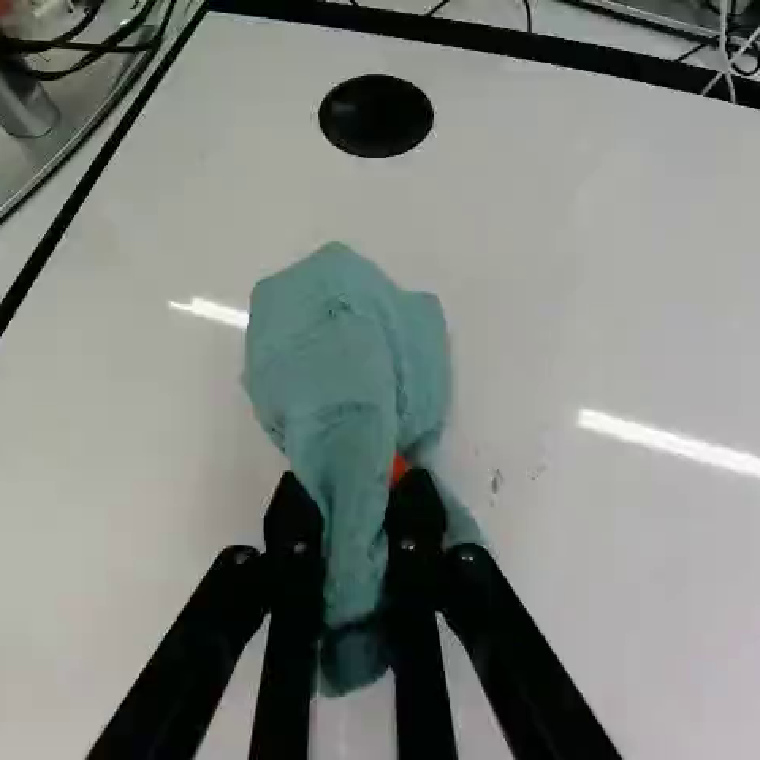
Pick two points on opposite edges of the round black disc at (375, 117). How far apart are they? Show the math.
True size ≈ 8.5 cm
Edges: (319, 117), (433, 117)
Size in the image = 433 - 319 = 114 px
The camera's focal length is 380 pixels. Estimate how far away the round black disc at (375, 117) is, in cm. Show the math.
Distance from the camera = focal length · true size / size in the image = 380 · 8.5 / 114 = 28.3 cm
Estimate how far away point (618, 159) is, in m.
0.263
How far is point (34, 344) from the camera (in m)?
0.226
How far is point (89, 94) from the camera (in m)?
0.342
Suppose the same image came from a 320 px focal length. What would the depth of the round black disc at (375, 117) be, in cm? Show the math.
Distance from the camera = focal length · true size / size in the image = 320 · 8.5 / 114 = 23.9 cm
